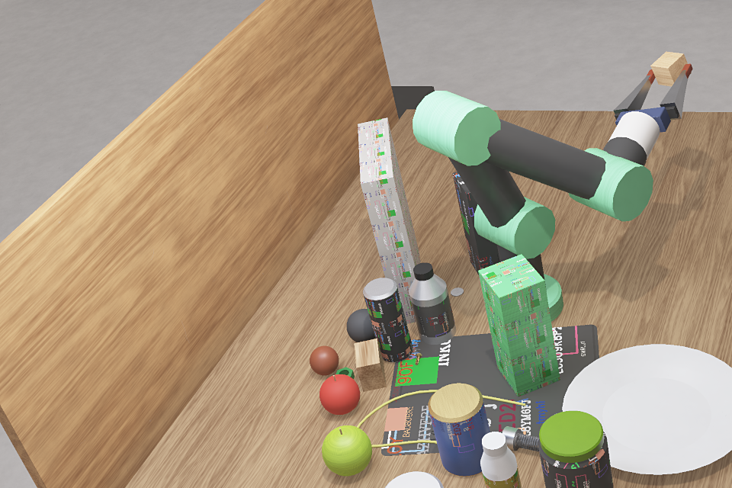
Compute the depth of the block at x=669, y=68 in camera coordinates. Give it in cm. Use a full sentence.
=> Measured from the camera, the block at x=669, y=68 is 167 centimetres away.
Distance from the block at x=669, y=68 to the surface at x=558, y=403 in cm? Use a full sentence.
=> The distance from the surface at x=558, y=403 to the block at x=669, y=68 is 57 centimetres.
Say the depth of the jar at x=574, y=451. Give it in cm. Use a full sentence.
=> The jar at x=574, y=451 lies at roughly 128 centimetres from the camera.
Please report the distance between the lens and the surface at x=465, y=205. Give it in cm. Use a full sentence.
=> Looking through the camera, the surface at x=465, y=205 is about 172 centimetres away.
For the log: distance between the box at x=520, y=324 and the surface at x=428, y=133 in cm? Use a full sentence.
=> The distance separating the box at x=520, y=324 and the surface at x=428, y=133 is roughly 29 centimetres.
